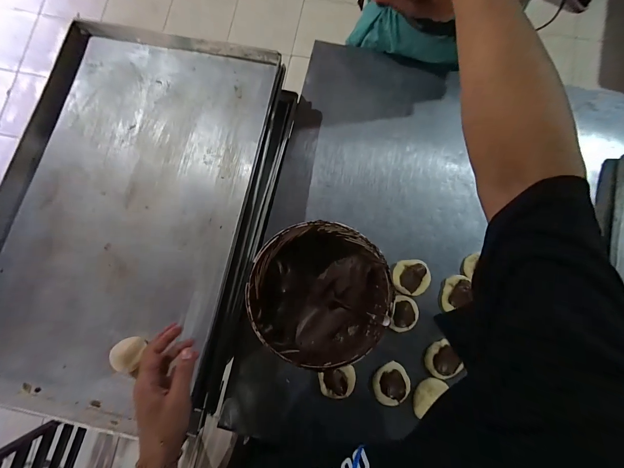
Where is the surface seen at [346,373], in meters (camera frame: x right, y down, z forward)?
(0.069, 0.279, 0.538)

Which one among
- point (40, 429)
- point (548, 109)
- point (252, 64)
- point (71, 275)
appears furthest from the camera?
point (40, 429)

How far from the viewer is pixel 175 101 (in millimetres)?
552

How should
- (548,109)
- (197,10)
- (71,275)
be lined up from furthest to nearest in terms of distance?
1. (197,10)
2. (71,275)
3. (548,109)

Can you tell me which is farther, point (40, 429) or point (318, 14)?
point (318, 14)

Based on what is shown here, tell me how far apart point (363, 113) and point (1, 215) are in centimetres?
74.5

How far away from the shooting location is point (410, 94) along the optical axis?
624mm

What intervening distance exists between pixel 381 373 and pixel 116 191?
0.631m

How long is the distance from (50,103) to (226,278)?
1.675 ft

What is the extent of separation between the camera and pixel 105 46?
578 millimetres

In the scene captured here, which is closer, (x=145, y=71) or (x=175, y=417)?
(x=175, y=417)

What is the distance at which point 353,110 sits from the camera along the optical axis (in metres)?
0.626

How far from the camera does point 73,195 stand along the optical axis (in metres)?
0.521

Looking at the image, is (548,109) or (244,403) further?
(244,403)

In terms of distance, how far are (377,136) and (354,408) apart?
563 millimetres

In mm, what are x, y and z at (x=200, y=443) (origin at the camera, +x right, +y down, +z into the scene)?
(-549, 1035, 1332)

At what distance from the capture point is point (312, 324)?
0.470m

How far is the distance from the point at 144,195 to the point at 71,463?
1.539 m

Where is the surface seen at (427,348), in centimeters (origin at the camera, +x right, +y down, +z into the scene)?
(23.4, 23.2, 54.8)

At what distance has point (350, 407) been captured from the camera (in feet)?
1.653

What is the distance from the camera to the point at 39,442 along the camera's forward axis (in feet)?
3.390

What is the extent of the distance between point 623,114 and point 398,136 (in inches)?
19.76

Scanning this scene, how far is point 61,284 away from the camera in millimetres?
499
